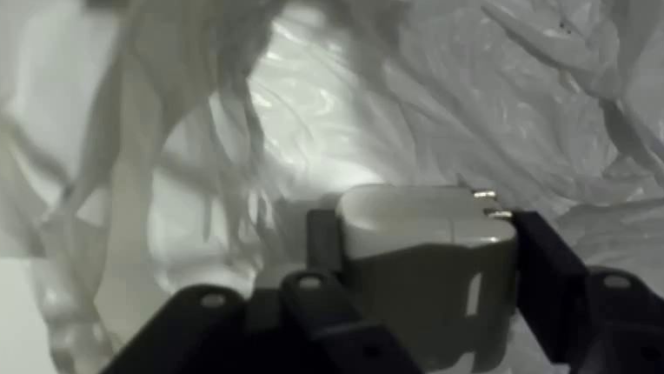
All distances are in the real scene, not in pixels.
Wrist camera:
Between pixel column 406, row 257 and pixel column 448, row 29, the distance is 5.7 centimetres.
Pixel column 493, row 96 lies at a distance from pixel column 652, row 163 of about 4.8 centimetres.
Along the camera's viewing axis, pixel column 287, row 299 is 12.1 centimetres out.
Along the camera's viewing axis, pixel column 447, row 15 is 15.6 centimetres out.
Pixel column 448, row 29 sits 15.7 centimetres from the camera.
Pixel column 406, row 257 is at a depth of 14.7 centimetres.
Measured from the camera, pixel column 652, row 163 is 17.3 centimetres away.
